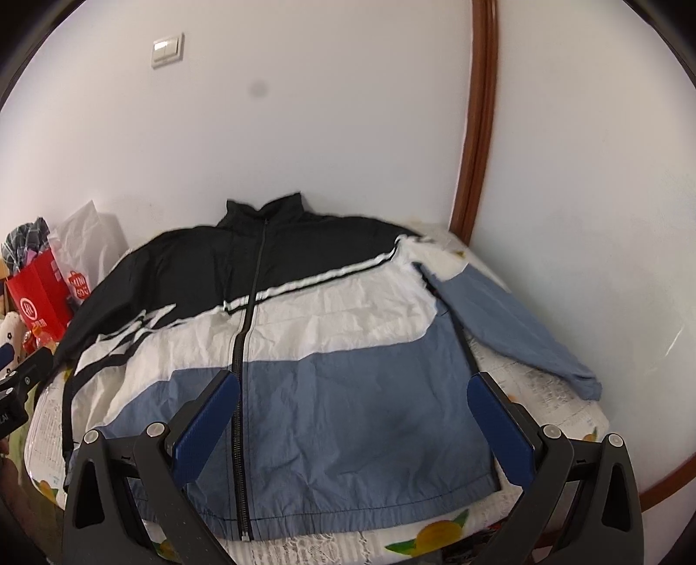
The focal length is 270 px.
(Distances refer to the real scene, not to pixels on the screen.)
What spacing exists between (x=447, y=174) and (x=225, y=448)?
761 millimetres

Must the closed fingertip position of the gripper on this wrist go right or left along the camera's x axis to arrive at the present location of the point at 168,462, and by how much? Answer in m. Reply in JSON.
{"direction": "left", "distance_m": 0.053}

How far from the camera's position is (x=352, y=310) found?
390 millimetres

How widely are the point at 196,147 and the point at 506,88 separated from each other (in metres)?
0.804

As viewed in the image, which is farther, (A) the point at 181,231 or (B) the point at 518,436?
(A) the point at 181,231

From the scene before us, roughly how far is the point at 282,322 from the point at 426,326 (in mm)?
201

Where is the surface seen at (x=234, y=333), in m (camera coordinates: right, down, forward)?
(-0.151, 0.053, 0.327)

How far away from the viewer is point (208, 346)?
0.959 ft

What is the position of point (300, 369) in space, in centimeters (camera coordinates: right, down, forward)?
(-5.5, 8.6, 28.8)

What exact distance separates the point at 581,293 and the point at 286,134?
737mm

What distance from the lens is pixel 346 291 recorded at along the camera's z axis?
44.7cm

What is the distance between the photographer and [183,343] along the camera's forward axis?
0.966 feet

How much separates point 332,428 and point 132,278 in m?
0.447

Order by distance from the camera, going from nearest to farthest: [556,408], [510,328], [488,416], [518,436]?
1. [518,436]
2. [488,416]
3. [556,408]
4. [510,328]

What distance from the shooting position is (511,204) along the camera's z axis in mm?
557

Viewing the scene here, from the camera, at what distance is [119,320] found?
1.045 ft

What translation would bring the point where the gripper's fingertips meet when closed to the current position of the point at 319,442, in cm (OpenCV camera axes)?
(-2.9, 10.3, 9.2)

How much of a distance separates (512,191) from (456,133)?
218 mm

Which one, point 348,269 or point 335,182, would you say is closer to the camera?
point 348,269

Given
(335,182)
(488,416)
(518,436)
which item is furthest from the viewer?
(335,182)

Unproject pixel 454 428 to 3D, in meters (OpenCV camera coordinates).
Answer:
(0.110, 0.144, 0.243)

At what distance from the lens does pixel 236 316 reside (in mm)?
380

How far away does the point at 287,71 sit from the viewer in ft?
1.493

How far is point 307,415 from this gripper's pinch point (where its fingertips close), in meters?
0.147

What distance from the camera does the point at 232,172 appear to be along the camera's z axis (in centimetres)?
57.2

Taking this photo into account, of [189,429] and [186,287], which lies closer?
[189,429]

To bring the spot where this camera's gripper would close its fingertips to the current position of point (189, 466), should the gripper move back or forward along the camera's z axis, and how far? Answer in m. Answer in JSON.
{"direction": "back", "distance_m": 0.070}
